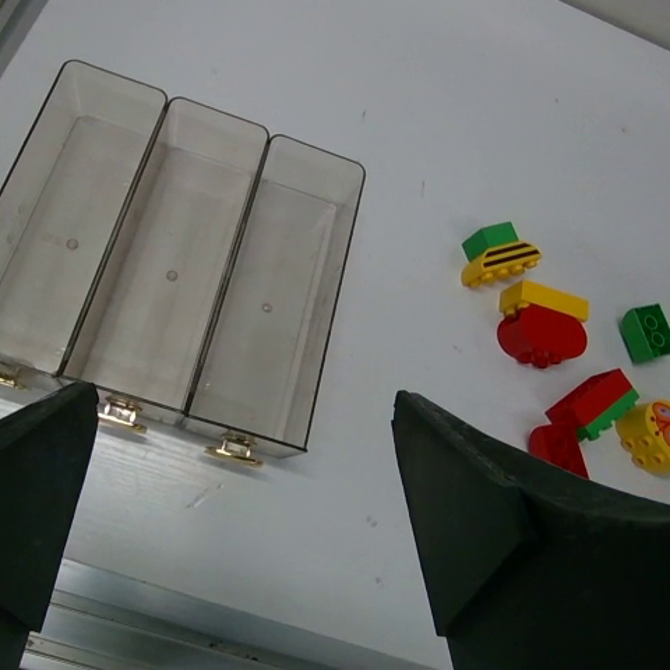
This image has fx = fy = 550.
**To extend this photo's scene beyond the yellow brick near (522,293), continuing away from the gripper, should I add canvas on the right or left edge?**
right

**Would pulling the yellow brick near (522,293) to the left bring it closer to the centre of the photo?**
yes

